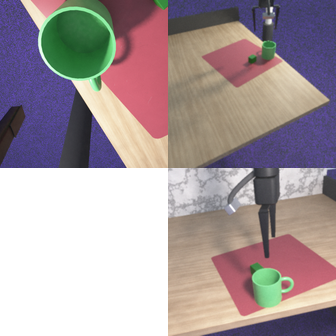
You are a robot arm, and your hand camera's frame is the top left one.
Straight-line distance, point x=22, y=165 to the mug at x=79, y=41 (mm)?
The distance is about 1854 mm.
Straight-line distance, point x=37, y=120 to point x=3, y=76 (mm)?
The distance is about 425 mm.
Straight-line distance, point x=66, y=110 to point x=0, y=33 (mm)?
The distance is about 675 mm.
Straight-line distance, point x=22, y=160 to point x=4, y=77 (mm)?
The distance is about 894 mm.
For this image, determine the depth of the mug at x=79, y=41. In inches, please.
10.8 in, roughly.
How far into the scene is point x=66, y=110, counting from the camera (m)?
1.420 m or so.
